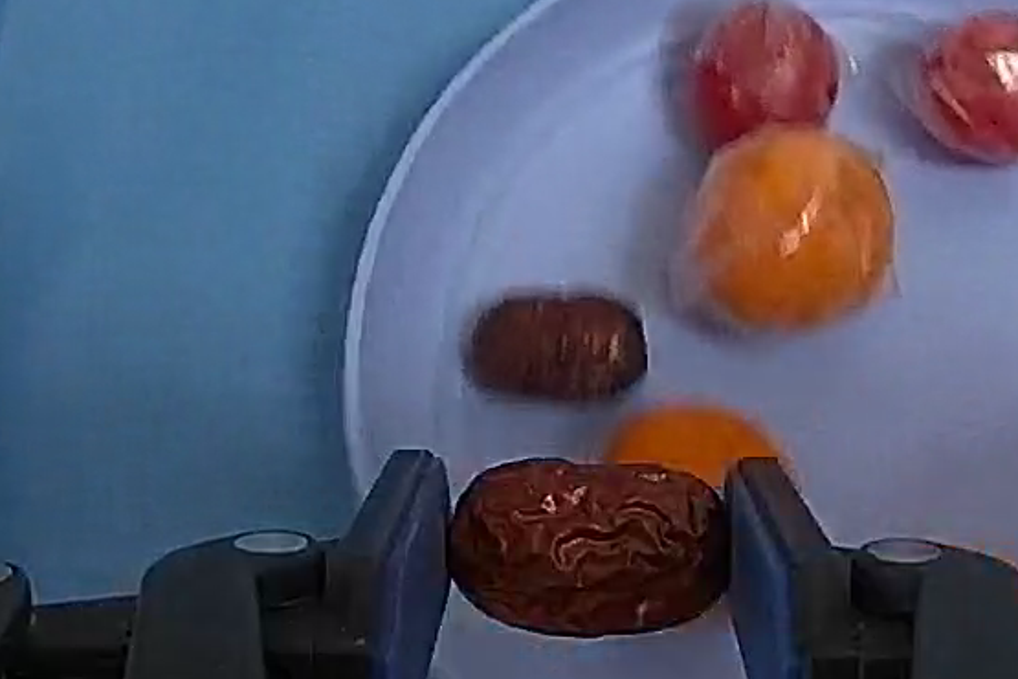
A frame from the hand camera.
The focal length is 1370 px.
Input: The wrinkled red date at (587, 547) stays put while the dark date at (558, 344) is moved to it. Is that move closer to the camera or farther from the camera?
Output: closer
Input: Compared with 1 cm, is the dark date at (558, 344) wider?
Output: yes
